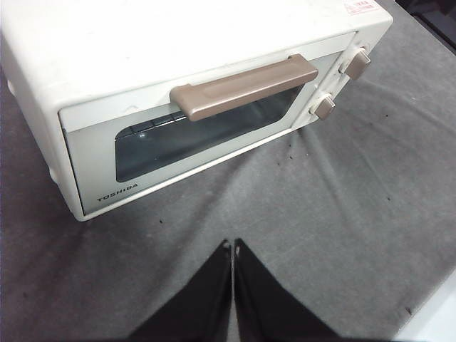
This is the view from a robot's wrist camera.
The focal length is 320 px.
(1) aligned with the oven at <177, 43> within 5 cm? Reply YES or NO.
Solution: NO.
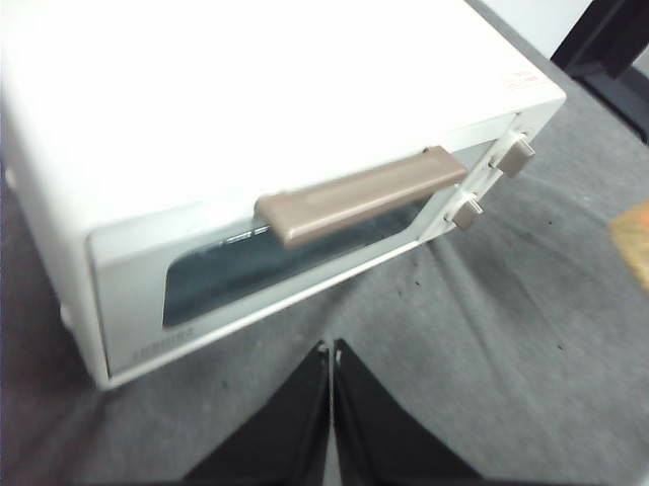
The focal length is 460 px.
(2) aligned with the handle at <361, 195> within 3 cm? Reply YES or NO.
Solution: YES.
